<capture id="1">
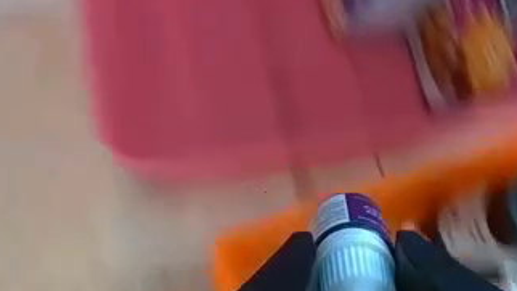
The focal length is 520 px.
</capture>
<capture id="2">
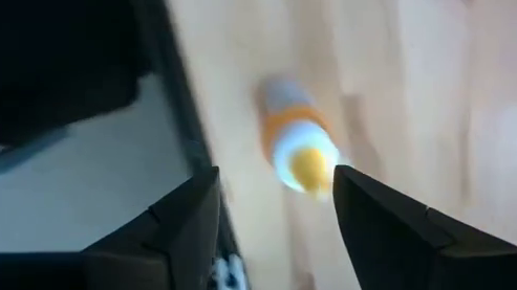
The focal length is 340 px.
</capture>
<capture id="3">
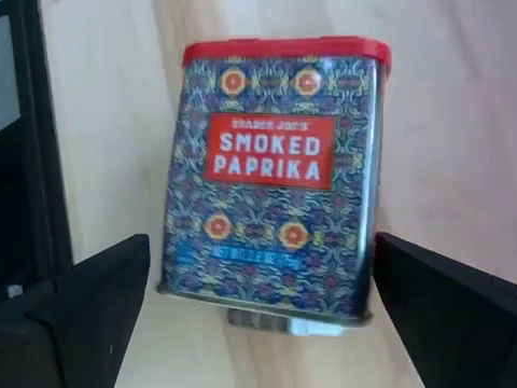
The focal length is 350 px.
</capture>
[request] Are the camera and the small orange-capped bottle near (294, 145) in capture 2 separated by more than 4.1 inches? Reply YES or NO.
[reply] YES
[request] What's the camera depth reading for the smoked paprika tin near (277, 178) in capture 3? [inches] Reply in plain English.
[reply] The camera is separated from the smoked paprika tin near (277, 178) in capture 3 by 4.0 inches.
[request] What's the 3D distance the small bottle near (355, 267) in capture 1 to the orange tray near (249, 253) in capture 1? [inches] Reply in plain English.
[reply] The orange tray near (249, 253) in capture 1 lies at a distance from the small bottle near (355, 267) in capture 1 of about 3.9 inches.
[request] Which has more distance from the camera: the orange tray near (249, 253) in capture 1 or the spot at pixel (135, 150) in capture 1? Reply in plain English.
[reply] Between the spot at pixel (135, 150) in capture 1 and the orange tray near (249, 253) in capture 1, the more distant from the lens is the spot at pixel (135, 150) in capture 1.
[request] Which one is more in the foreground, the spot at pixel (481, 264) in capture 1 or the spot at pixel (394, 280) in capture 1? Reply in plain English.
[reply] Between the spot at pixel (481, 264) in capture 1 and the spot at pixel (394, 280) in capture 1, the one closer to the camera is the spot at pixel (394, 280) in capture 1.
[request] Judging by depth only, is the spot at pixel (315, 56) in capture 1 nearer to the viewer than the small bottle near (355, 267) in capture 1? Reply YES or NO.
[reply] NO
